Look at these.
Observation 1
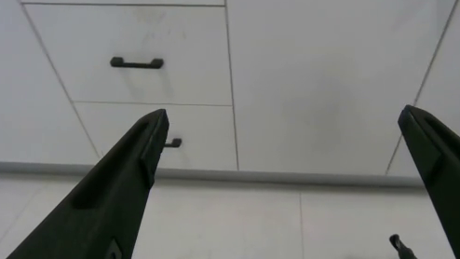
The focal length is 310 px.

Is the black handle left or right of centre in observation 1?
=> Left.
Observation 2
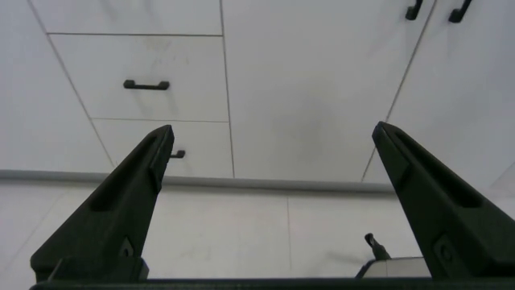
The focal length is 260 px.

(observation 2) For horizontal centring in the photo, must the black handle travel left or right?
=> Right.
